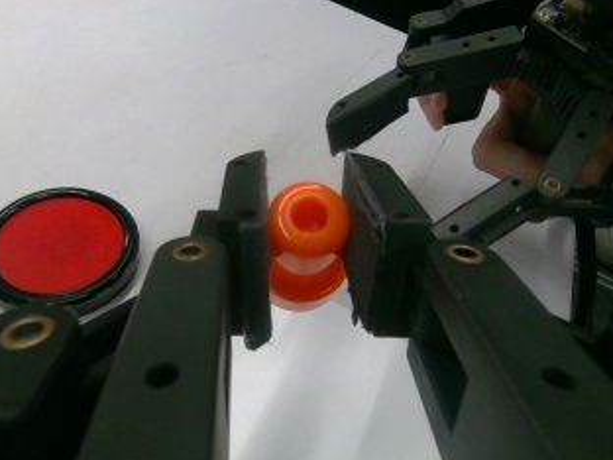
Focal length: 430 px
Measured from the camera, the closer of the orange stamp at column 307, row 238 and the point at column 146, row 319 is the point at column 146, row 319.
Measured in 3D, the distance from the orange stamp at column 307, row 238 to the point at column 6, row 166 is 20.7 cm.
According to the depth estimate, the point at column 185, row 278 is 6.9 cm from the camera.
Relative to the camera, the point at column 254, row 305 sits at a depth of 8.6 cm.
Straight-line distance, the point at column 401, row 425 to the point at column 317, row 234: 12.9 cm.
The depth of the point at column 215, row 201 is 24.3 cm.
